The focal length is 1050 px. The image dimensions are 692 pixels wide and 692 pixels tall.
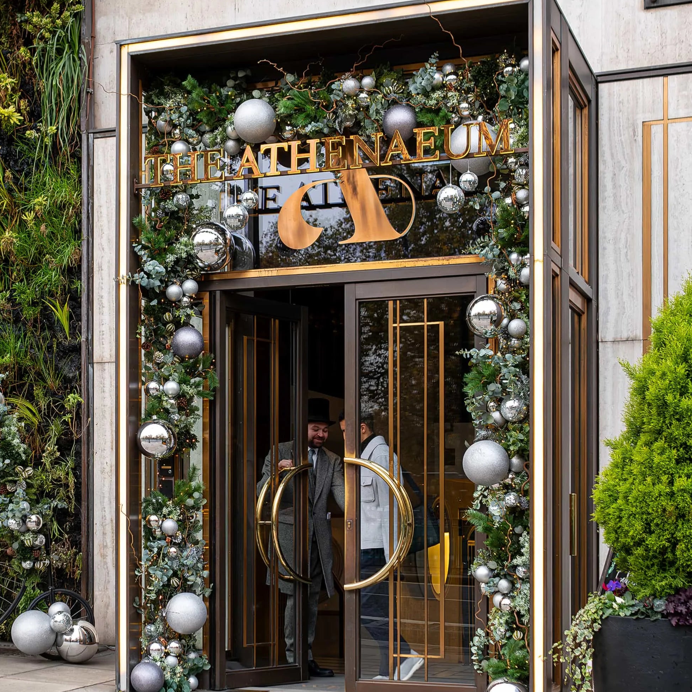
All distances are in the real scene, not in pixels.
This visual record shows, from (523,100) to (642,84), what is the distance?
1.18m

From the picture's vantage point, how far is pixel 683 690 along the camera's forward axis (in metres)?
4.69

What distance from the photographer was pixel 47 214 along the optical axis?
8.22 metres

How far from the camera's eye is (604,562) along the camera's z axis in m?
6.50

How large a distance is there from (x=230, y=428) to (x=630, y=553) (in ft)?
8.92

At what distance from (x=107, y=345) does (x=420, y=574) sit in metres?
3.19

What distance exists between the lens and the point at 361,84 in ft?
20.2

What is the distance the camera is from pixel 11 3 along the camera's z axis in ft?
27.9

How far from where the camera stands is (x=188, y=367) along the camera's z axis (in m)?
6.48

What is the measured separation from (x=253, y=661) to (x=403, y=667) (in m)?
1.05

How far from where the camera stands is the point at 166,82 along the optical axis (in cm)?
665

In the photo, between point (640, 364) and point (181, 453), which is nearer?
point (640, 364)

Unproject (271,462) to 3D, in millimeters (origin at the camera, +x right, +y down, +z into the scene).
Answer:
(-487, 765, 6880)

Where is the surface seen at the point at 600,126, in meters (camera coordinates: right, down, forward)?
(1.61, -1.39, 6.68)

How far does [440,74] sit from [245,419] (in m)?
2.45

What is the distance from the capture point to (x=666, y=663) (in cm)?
473

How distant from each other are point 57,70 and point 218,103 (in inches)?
90.0

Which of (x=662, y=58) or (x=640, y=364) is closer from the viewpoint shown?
(x=640, y=364)

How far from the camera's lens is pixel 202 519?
651cm

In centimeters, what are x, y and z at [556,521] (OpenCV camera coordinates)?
(110, 92, 549)

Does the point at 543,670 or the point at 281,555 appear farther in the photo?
the point at 281,555
